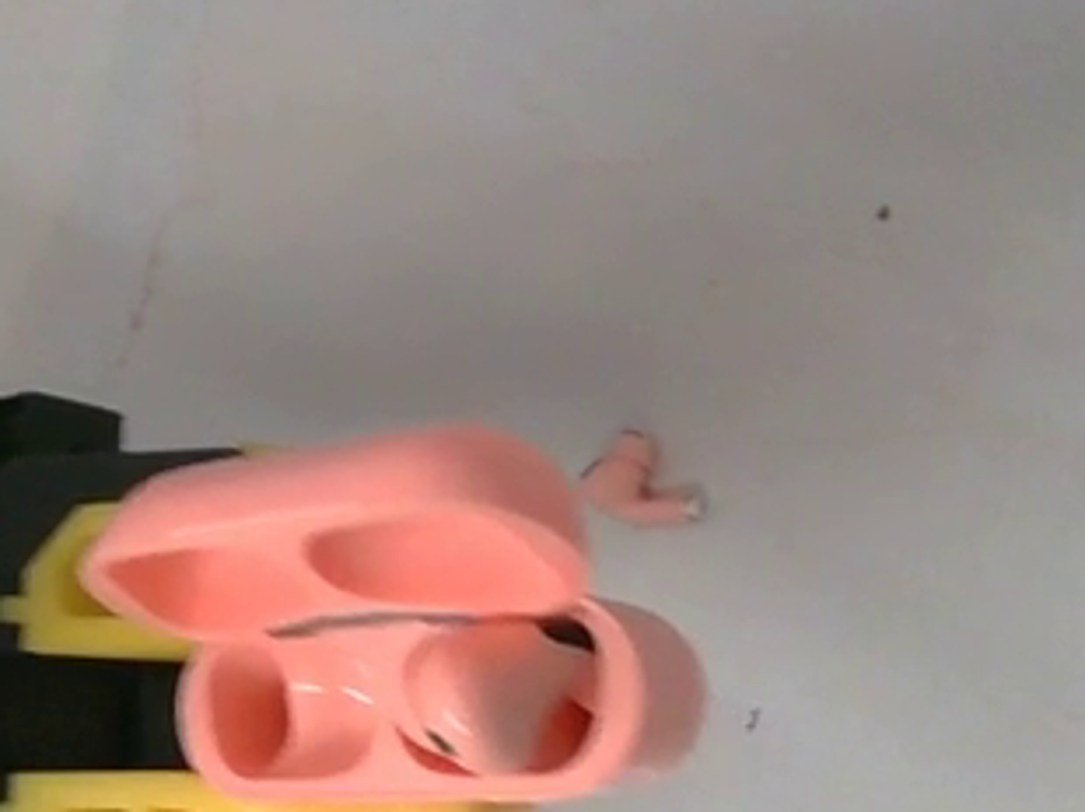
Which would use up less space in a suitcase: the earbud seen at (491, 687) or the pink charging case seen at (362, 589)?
the earbud
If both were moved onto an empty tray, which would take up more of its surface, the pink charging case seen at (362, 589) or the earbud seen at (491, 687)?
the pink charging case
